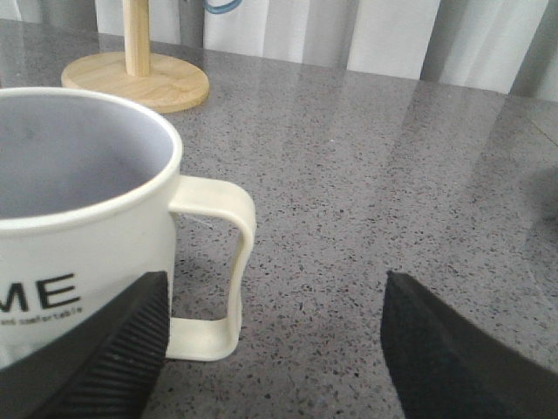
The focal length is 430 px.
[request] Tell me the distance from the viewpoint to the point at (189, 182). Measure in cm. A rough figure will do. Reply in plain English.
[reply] Relative to the camera, the point at (189, 182) sits at a depth of 14 cm.
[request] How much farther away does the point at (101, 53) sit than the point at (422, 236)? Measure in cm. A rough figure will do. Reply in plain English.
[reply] Depth-wise, the point at (101, 53) exceeds the point at (422, 236) by 16 cm.
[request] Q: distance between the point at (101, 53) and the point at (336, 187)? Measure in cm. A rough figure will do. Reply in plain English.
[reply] The estimated distance from the point at (336, 187) to the point at (101, 53) is 29 cm.
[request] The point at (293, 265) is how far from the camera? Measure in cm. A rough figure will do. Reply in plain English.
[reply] The point at (293, 265) appears at a camera distance of 24 cm.
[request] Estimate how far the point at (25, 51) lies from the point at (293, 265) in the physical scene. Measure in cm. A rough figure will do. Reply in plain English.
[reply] The actual distance between the point at (293, 265) and the point at (25, 51) is close to 39 cm.
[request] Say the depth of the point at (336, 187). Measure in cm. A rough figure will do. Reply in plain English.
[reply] From where the picture was taken, the point at (336, 187) is about 32 cm away.
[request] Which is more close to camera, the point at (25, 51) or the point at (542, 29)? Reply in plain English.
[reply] Between the point at (25, 51) and the point at (542, 29), the lens is nearest to the point at (25, 51).
